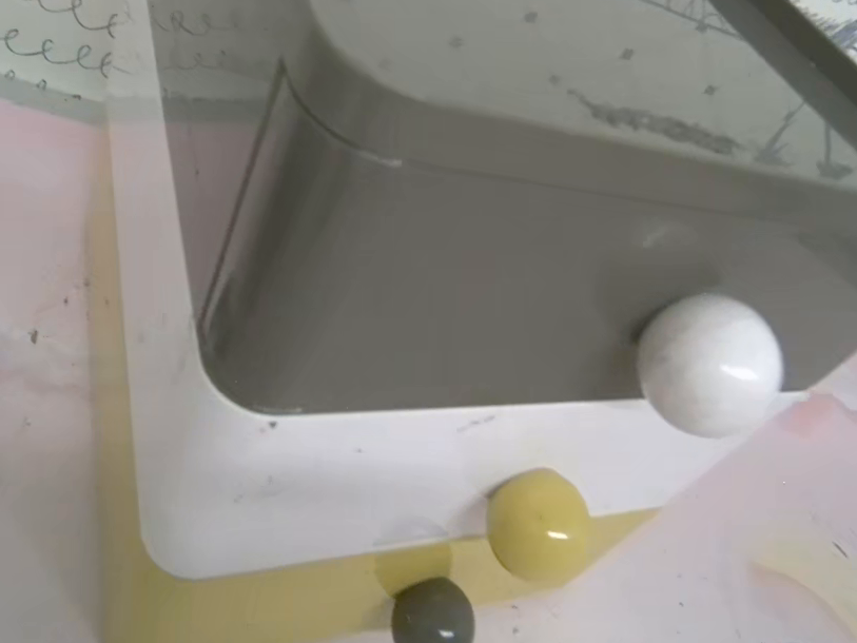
width of the white knob near 713,368? In mm, please. Return JSON.
=> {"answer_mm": 28}
